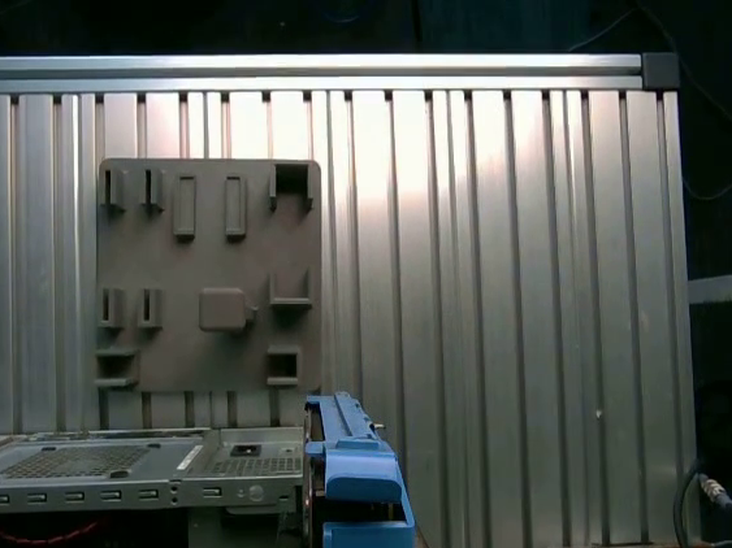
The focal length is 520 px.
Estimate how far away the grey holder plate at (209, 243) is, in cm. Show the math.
Real size ~ 21.3 cm
Opposite edges: (208, 390), (210, 160)
Size in pixels = sqrt((210 - 208)**2 + (390 - 160)**2) = 230 px
Distance = focal length * real size / size in pixels = 520 * 21.3 / 230 = 48.2 cm
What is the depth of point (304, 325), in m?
0.482
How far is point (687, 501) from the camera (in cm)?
50.4
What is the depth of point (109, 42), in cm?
129.6
